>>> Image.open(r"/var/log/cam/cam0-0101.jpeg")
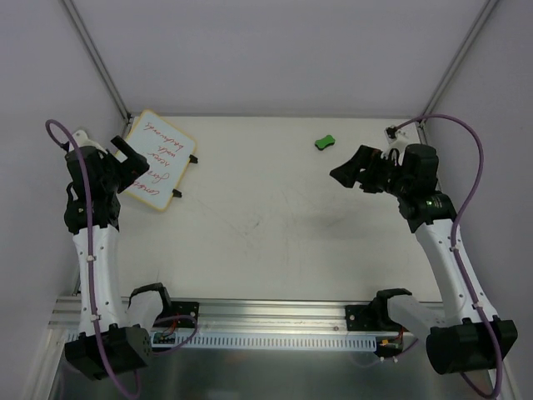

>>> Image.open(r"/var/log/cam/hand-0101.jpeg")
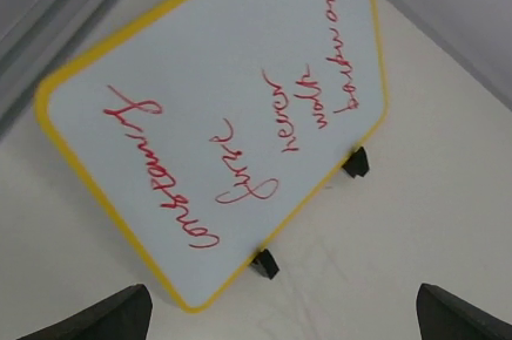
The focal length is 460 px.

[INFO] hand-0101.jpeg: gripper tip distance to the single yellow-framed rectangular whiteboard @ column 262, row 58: 0.24 meters.
